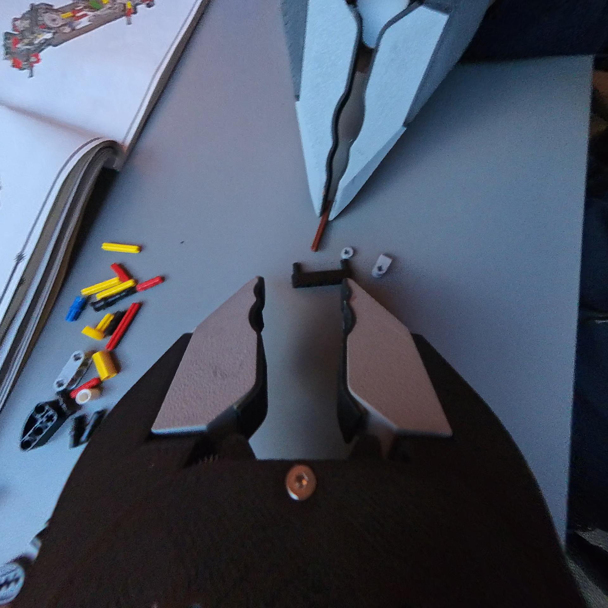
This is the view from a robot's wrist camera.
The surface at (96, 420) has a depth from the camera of 5.7 inches.
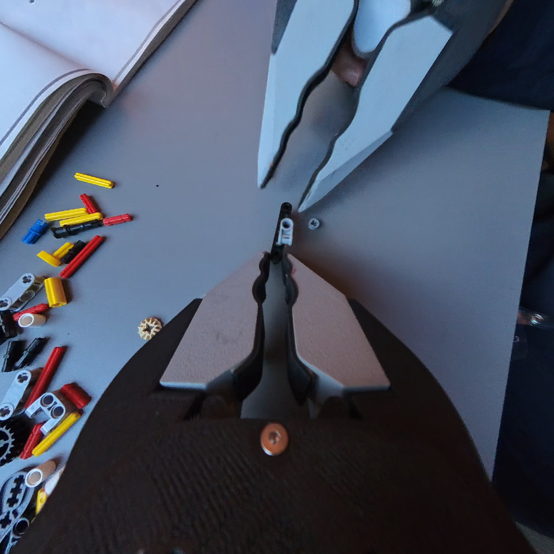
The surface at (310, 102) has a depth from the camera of 7.5 inches.
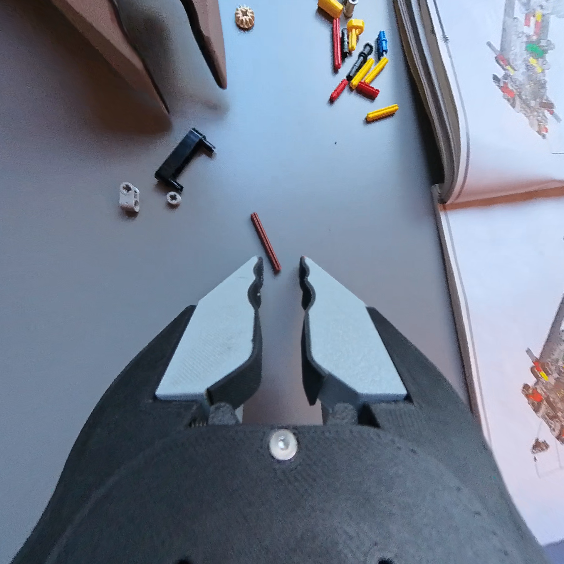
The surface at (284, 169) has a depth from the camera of 6.2 inches.
